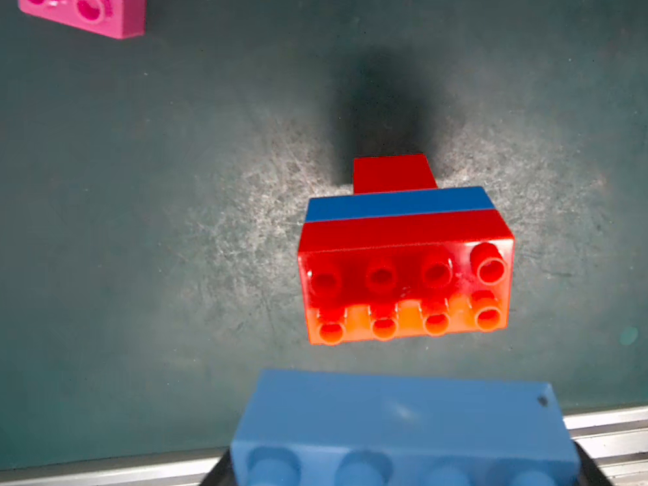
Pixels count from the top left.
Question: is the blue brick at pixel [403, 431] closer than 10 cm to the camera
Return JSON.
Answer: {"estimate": true}

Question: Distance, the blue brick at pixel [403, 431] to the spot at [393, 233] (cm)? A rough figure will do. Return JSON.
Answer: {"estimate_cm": 6}

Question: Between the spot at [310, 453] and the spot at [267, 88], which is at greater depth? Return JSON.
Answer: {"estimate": "spot at [267, 88]"}

